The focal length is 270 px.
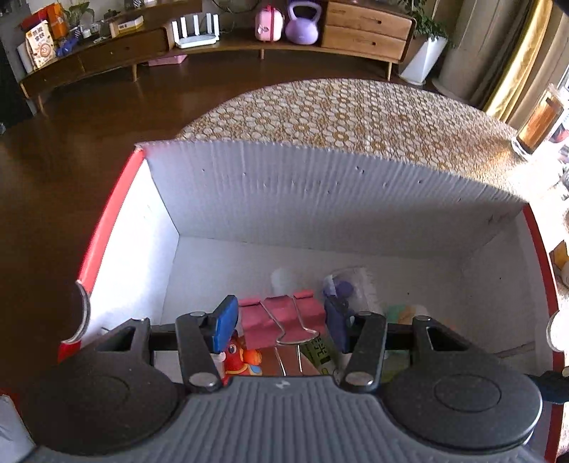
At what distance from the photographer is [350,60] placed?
1.429 m

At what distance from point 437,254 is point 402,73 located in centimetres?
168.8

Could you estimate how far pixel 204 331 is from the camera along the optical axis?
3.81 inches

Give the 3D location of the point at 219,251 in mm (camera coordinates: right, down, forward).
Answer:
(-52, 12, 219)

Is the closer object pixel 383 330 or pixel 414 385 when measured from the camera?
pixel 414 385

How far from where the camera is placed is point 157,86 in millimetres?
1212

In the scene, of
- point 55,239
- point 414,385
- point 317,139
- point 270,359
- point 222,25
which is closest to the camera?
point 414,385

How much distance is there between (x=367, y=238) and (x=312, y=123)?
188 millimetres

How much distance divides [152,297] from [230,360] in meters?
0.072

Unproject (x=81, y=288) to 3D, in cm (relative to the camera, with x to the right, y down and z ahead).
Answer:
(-8.9, 2.3, 9.3)

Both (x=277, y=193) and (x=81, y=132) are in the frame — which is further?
(x=81, y=132)

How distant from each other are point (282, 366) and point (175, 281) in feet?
0.357

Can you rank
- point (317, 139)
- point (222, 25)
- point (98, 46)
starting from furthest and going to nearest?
1. point (222, 25)
2. point (98, 46)
3. point (317, 139)

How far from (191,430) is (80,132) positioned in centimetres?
156.7

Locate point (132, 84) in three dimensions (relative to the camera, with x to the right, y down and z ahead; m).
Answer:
(-0.902, -0.924, 1.228)

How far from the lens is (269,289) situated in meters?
0.208

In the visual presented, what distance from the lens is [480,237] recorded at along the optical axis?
0.593 feet

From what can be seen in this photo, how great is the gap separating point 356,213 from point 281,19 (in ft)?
4.706

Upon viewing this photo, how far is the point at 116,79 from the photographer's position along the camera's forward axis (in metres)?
1.265

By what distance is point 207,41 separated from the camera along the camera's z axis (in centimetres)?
115.6

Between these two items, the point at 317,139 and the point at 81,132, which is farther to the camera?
the point at 81,132

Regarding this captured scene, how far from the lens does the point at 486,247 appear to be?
0.609 feet

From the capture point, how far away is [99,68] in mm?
1060
